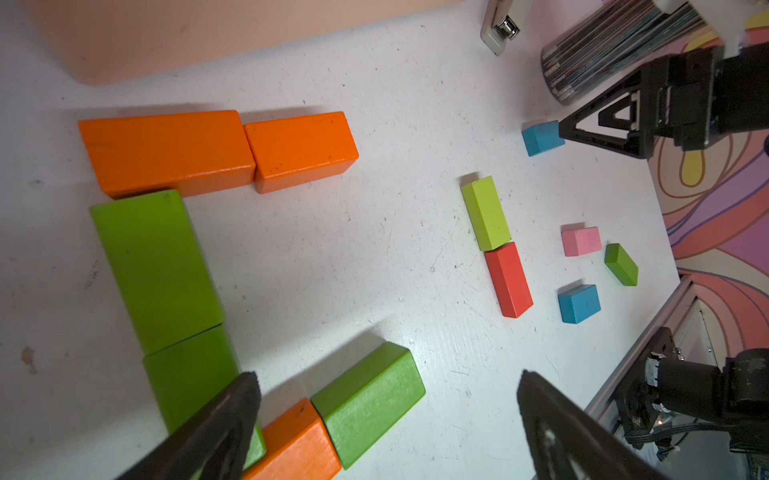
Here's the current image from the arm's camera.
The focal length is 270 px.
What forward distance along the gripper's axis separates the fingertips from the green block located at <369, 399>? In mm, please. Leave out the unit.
31
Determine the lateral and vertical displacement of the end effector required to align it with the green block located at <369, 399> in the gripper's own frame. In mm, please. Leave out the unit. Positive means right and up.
(-9, -53)
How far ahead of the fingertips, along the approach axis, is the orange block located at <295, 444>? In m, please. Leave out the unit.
0.009
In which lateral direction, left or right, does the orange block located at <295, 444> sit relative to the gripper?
left
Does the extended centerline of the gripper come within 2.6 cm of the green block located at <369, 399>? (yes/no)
no
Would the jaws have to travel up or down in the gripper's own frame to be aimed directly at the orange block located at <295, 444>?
down
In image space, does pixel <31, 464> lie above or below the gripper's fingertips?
below
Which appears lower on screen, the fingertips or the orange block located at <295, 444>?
the orange block located at <295, 444>
